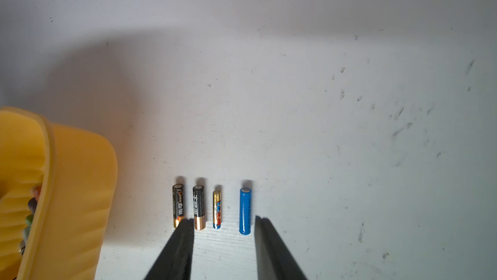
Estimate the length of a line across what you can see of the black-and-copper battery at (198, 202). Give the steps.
Actual span ≈ 5.1 cm
Edge pixels: (198, 185), (200, 229)
Span in pixels = √((200 - 198)² + (229 - 185)²) = 44 px
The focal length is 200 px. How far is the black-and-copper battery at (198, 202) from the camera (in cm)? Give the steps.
Depth = focal length × actual span / span in pixels = 200 × 5.1 / 44 = 23.2 cm
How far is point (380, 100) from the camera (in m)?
0.207
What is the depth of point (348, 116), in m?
0.213
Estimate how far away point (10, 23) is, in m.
0.280
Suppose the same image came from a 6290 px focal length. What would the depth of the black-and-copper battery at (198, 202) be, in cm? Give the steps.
Depth = focal length × actual span / span in pixels = 6290 × 5.1 / 44 = 729.1 cm
